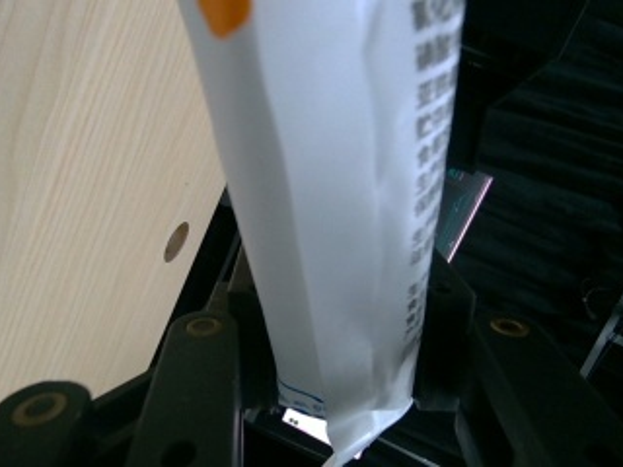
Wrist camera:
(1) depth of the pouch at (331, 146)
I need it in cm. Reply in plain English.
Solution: Looking through the camera, the pouch at (331, 146) is about 5.2 centimeters away.
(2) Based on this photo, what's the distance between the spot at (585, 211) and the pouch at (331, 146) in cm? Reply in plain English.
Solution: Going straight from the spot at (585, 211) to the pouch at (331, 146) covers 172.6 centimeters.
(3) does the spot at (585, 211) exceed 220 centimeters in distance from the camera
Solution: no
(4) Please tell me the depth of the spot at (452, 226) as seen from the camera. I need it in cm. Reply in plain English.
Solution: From the lens, the spot at (452, 226) is about 127.9 centimeters away.
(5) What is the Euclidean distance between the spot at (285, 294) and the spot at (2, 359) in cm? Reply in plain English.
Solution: Between the spot at (285, 294) and the spot at (2, 359), the distance is 28.8 centimeters.
